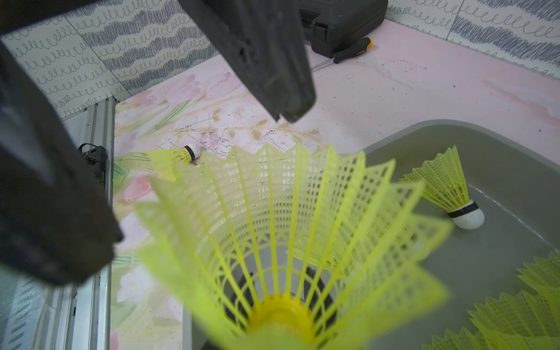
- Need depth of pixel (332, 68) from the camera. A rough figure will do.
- Close to 43 cm.
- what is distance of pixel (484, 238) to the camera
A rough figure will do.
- It's 21 cm away.
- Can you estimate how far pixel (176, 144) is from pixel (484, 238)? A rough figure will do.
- They're about 47 cm apart.
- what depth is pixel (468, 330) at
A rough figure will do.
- 16 cm or so.
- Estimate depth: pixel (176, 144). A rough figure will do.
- That's 39 cm.
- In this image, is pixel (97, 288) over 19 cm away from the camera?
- yep
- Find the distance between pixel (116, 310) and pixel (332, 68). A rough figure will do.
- Best guess: 52 cm.
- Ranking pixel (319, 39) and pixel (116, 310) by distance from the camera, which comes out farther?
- I'd go with pixel (319, 39).
